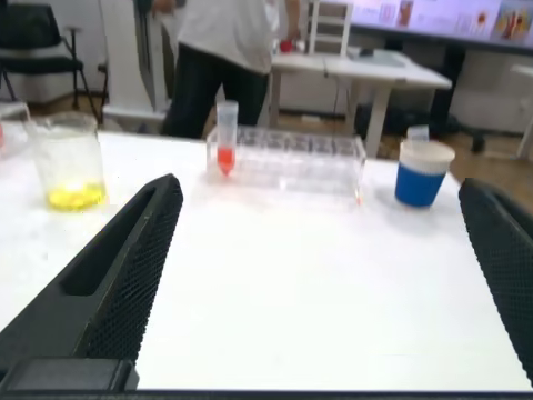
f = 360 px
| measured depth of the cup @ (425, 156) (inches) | 21.7 |
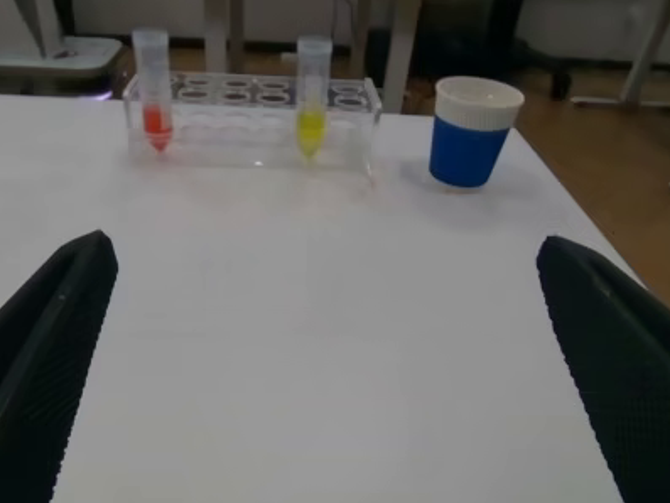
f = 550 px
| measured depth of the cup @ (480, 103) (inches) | 18.6 |
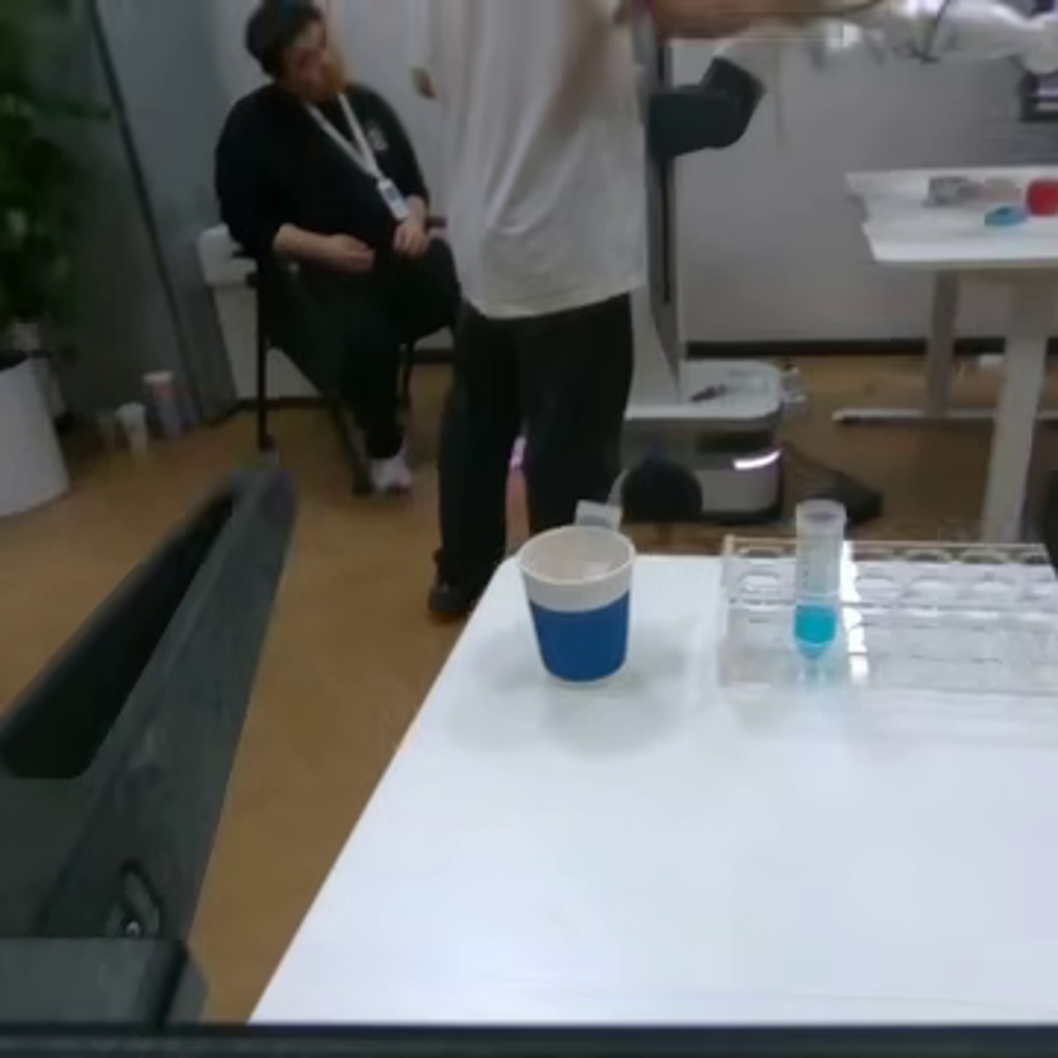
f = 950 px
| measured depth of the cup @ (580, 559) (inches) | 25.6 |
